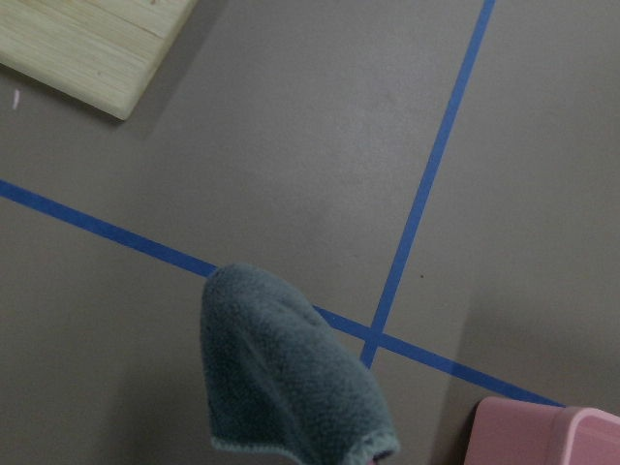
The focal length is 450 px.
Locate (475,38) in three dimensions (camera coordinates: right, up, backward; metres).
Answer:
(0.146, 0.172, -0.398)

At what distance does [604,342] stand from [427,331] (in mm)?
158

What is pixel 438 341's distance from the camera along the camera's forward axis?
34.2 centimetres

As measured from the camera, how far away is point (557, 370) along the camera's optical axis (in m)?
0.358

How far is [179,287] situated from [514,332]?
26.0 cm

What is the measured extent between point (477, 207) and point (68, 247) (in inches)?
12.15

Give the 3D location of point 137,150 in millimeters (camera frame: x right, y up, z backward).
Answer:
(-125, 58, -321)

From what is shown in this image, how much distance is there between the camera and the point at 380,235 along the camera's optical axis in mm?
347

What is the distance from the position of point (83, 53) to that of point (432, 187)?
0.276 metres

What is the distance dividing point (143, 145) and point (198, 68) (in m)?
0.074

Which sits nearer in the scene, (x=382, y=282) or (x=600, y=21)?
(x=382, y=282)

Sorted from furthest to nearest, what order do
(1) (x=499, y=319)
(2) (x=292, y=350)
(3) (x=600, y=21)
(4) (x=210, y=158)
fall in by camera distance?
(3) (x=600, y=21), (1) (x=499, y=319), (4) (x=210, y=158), (2) (x=292, y=350)

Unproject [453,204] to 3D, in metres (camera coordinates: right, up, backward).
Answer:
(0.116, 0.021, -0.365)

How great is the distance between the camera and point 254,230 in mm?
328

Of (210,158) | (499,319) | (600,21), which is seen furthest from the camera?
(600,21)

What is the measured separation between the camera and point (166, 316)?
1.004ft

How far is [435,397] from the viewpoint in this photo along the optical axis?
33.4 cm

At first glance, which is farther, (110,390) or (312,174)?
(312,174)

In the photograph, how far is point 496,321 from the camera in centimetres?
35.5

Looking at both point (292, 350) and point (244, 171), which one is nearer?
point (292, 350)

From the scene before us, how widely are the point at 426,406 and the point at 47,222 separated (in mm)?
297

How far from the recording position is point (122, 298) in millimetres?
302

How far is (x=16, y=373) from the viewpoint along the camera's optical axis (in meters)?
0.282
